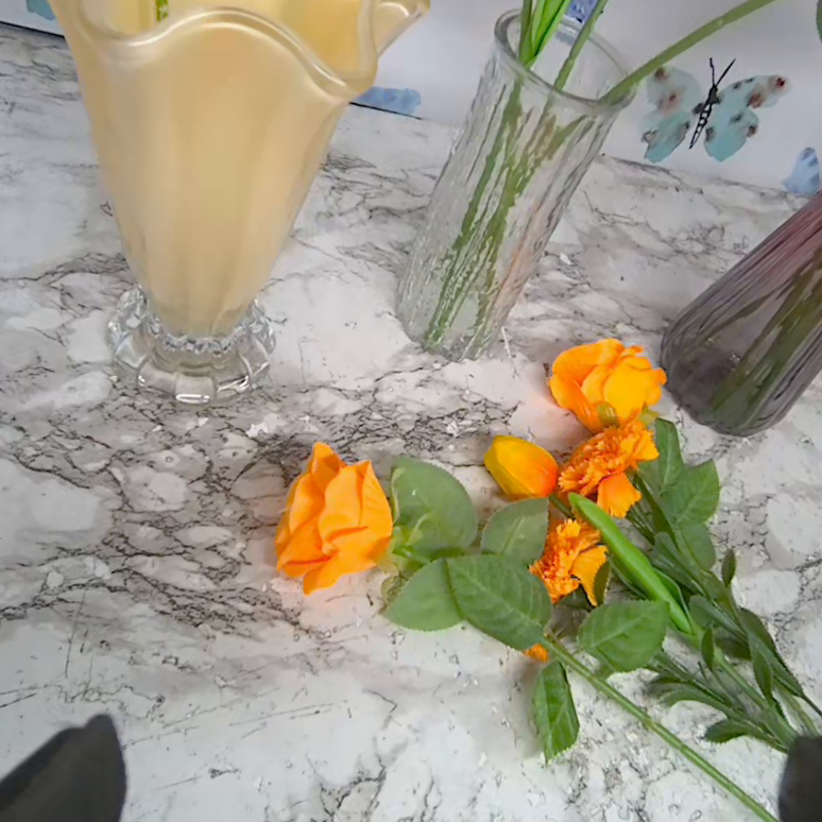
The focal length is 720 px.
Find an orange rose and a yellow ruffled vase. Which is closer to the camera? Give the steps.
Orange rose: pixel (337, 510), depth: about 33.8 cm
Yellow ruffled vase: pixel (217, 89), depth: about 23.8 cm
Depths: 23.8 < 33.8
Closer: yellow ruffled vase
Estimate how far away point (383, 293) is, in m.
0.488
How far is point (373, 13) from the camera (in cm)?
26.2
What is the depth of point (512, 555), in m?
0.367
